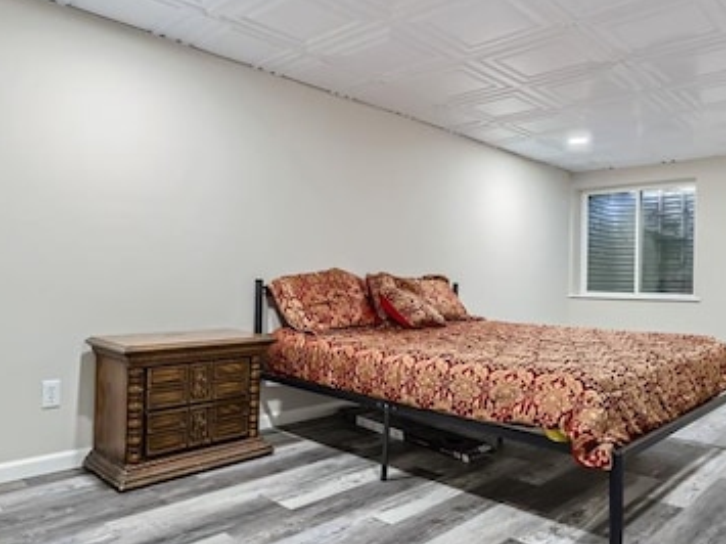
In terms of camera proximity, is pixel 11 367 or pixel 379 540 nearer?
pixel 379 540

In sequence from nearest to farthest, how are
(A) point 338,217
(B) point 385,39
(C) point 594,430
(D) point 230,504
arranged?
(C) point 594,430 < (D) point 230,504 < (B) point 385,39 < (A) point 338,217

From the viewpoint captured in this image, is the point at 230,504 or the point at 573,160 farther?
the point at 573,160

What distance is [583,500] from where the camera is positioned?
2.65 metres

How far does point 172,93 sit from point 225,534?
7.87 feet

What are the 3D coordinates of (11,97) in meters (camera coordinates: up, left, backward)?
(0.83, 1.67, -2.76)

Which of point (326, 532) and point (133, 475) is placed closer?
point (326, 532)

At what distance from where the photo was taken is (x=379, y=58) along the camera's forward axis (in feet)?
11.5

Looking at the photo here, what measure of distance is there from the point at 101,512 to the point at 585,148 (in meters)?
5.10

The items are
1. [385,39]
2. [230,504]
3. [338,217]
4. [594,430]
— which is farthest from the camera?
[338,217]

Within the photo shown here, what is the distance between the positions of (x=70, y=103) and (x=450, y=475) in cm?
272

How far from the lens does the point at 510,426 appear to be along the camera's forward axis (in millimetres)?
2405

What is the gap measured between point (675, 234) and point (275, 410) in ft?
16.1

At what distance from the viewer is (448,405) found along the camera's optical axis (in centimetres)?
263

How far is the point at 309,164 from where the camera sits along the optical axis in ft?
13.4

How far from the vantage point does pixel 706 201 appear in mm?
5938

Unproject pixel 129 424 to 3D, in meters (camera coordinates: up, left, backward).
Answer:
(-0.71, 1.09, -2.70)

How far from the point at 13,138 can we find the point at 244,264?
144cm

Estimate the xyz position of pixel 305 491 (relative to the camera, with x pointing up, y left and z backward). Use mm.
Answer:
(-1028, 267, -2689)

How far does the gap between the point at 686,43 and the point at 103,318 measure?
3477 mm

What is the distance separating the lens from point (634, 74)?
3.65 m

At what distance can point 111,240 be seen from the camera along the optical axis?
3101 mm

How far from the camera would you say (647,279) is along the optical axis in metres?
6.52
